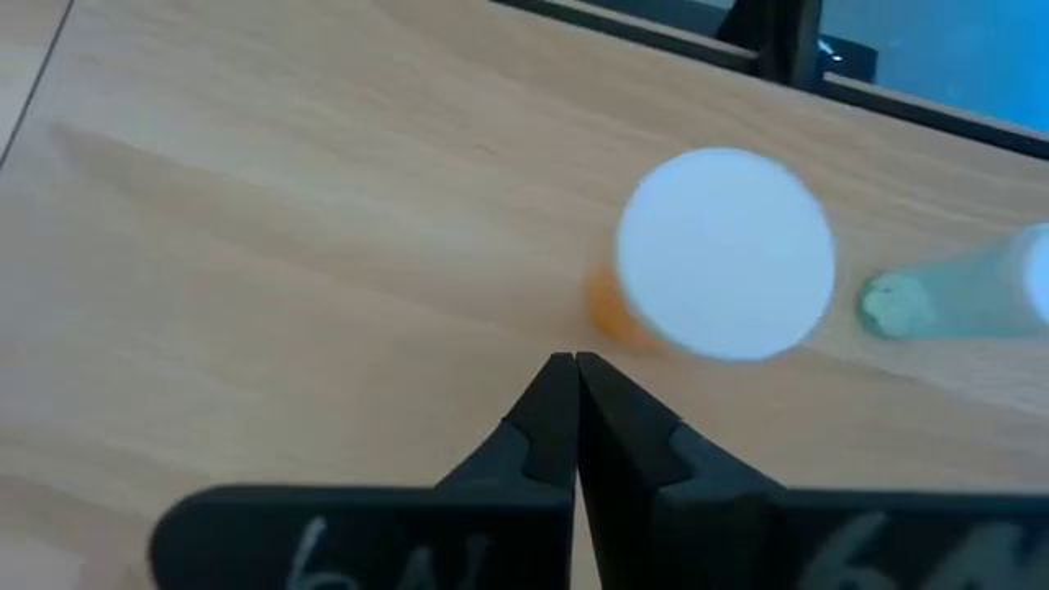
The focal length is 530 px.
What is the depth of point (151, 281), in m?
0.172
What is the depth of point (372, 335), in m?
0.170
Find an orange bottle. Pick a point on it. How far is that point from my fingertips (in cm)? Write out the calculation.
Where the fingertips would meet: at (576, 384), depth ~ 10.9 cm
Orange bottle: at (722, 264), depth ~ 10.1 cm
Ahead = object depth - fingertip depth = 10.1 - 10.9 = -0.8 cm
Right of the fingertips ~ 2.7 cm
Down from the fingertips ~ -2.4 cm
Straight-line distance = sqrt(ahead**2 + right**2 + down**2) = sqrt((-0.8)**2 + 2.7**2 + (-2.4)**2) = 3.7 cm
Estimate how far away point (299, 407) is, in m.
0.167
